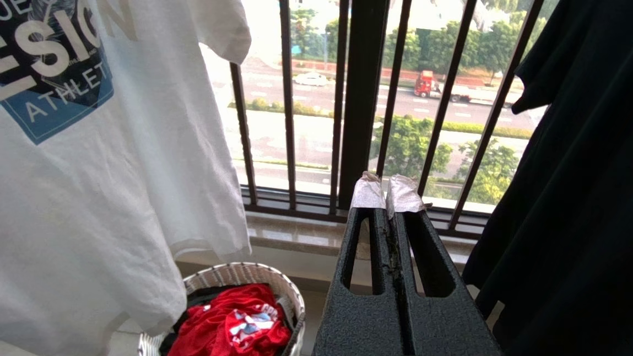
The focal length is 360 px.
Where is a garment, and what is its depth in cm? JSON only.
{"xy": [233, 336], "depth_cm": 78.2}
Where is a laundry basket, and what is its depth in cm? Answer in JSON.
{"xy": [265, 271], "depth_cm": 94.2}
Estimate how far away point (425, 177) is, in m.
1.026
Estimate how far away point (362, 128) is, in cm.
96.4
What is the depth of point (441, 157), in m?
0.979
